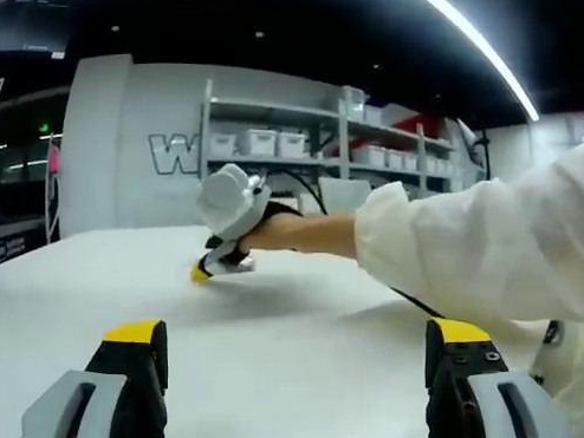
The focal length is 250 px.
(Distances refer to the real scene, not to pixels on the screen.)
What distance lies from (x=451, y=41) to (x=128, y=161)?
160.52 inches

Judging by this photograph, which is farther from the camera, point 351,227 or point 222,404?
point 351,227

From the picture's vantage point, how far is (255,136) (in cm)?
230.5

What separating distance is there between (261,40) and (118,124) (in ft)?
6.183

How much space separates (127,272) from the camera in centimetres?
37.8

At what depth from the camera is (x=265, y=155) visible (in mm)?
2366

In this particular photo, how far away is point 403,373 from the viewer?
0.146 metres

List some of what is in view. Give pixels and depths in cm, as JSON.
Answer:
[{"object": "white sleeve", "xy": [480, 250], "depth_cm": 16.5}]

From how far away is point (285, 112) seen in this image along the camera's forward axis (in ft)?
8.516

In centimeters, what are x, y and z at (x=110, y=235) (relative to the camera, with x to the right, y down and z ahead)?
(-72.1, 6.8, 80.7)

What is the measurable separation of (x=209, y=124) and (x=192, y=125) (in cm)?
22.2

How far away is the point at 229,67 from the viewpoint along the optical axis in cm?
276.0

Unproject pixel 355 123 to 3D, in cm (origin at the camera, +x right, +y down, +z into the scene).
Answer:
(76.5, -116.0, 282.7)

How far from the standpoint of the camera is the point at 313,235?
0.269 m

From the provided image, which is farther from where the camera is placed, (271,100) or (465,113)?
(465,113)

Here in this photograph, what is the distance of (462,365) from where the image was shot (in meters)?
0.060

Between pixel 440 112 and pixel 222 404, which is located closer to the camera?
pixel 222 404

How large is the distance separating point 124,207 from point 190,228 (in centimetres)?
181.5
